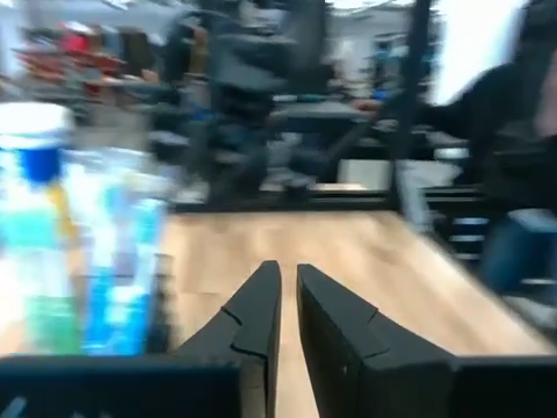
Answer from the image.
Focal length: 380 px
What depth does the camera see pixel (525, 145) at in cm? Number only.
80.2
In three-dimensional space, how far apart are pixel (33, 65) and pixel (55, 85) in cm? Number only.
28.0
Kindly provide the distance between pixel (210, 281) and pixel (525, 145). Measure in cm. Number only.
70.5
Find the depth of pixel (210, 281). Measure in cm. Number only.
50.9
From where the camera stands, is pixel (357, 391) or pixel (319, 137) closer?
pixel (357, 391)
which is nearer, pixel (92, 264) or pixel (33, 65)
pixel (92, 264)
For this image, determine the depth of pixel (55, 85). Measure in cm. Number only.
399.5
